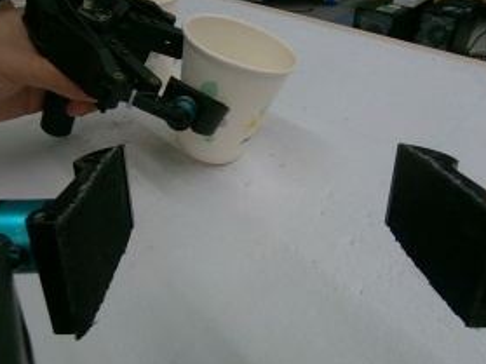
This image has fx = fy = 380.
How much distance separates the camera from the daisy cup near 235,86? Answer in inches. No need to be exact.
About 9 in.
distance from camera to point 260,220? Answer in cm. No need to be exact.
23 cm, roughly.
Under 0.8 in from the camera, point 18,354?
No
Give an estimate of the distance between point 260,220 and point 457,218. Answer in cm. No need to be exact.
roughly 16 cm
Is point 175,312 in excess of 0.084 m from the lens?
Yes
